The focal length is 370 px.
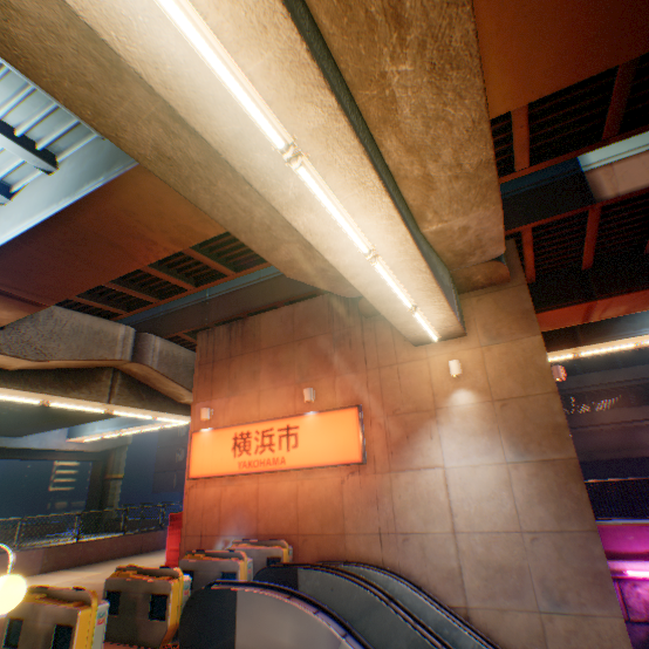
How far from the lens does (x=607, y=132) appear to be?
25.8 ft

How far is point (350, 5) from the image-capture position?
365cm

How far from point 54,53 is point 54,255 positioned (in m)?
5.76

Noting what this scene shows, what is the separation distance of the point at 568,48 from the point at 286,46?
4009 millimetres

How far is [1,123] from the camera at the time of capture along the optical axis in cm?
731

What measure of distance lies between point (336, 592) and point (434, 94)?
29.0 ft

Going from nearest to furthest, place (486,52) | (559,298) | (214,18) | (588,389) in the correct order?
(214,18), (486,52), (559,298), (588,389)

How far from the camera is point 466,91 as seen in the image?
4481 millimetres

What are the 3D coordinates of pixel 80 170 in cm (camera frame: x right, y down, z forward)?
(-467, -295, 743)

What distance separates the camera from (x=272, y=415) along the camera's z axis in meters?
12.7

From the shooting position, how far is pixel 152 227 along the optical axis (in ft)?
25.8

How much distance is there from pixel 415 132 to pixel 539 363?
22.9 ft

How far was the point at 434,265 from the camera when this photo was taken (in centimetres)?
767

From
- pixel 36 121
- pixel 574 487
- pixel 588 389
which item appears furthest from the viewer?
pixel 588 389

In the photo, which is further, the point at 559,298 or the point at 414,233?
the point at 559,298

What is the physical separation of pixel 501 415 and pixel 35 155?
38.5 feet

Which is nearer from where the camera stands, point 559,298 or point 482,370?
point 482,370

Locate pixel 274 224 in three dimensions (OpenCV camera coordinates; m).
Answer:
(-0.85, -1.74, 6.60)

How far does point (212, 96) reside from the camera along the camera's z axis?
12.5 ft

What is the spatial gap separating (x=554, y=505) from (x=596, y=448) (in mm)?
25658

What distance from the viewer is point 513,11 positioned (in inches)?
176

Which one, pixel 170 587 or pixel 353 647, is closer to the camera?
pixel 353 647

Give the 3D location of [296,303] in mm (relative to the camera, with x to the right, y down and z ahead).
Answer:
(-978, -743, 13782)
